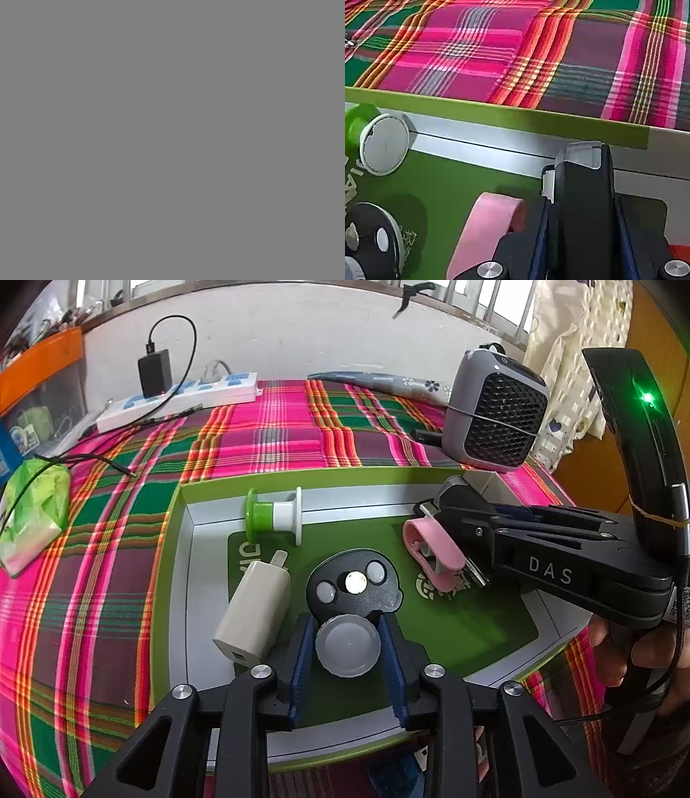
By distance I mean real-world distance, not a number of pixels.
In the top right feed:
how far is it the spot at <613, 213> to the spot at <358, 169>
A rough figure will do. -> 0.15 m
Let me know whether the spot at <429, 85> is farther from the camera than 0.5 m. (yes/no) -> no
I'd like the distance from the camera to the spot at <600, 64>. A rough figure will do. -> 0.19 m
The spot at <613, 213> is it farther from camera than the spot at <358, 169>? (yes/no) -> no
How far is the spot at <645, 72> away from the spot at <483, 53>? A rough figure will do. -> 0.11 m
